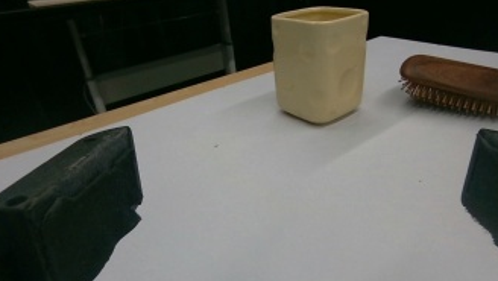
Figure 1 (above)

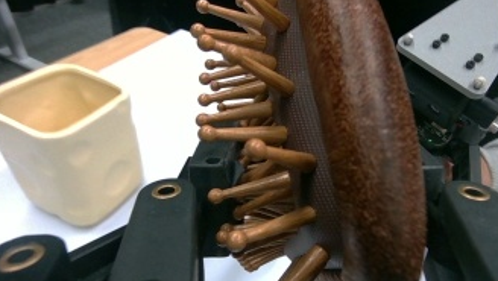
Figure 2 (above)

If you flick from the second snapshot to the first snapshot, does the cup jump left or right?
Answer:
Right.
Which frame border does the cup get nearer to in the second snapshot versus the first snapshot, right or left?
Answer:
Left.
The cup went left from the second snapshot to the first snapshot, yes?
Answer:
No.
